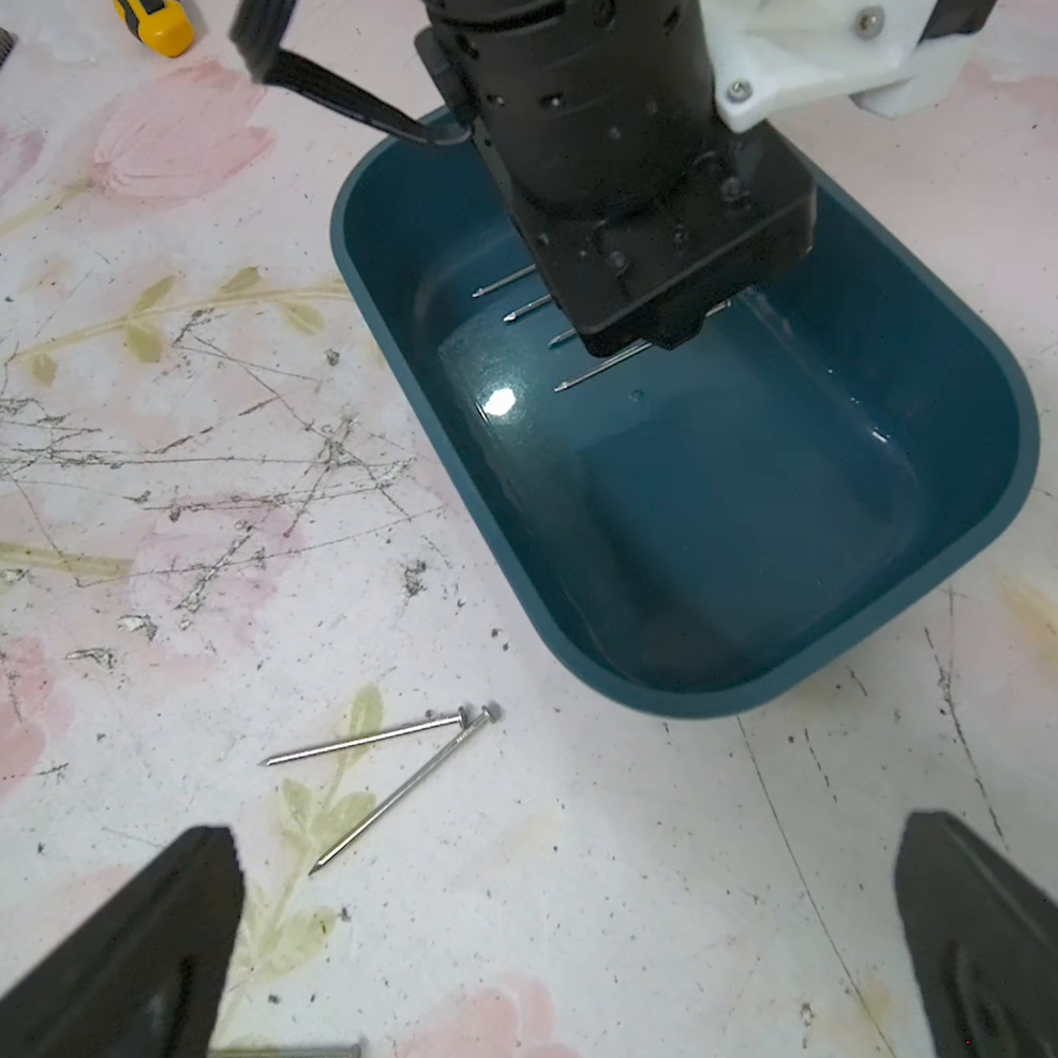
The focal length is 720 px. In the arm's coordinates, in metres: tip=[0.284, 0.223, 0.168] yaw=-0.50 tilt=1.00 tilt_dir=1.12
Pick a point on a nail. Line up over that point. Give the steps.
Nail: pixel (488, 713)
Going straight down, the gripper lands at: (603, 884)
Gap right in the image ≈ -0.039 m
Gap up in the image ≈ 0.048 m
Image right, in the arm's axes = (cos(yaw), sin(yaw)) = (cos(-0.50), sin(-0.50)) = (0.878, -0.479)
Image up, in the arm's axes = (-sin(yaw), cos(yaw)) = (0.479, 0.878)
Move = gap right × image right + gap up × image up = -0.039 × (0.878, -0.479) + 0.048 × (0.479, 0.878) = (-0.011, 0.061) m
Target = tip + move = (0.284, 0.223) + (-0.011, 0.061) = (0.273, 0.284) m
Distance to move = √((-0.011)² + 0.061²) = 0.062 m
Lined up before moving (within 0.02 m)? 0.062 ≥ 0.02, so no
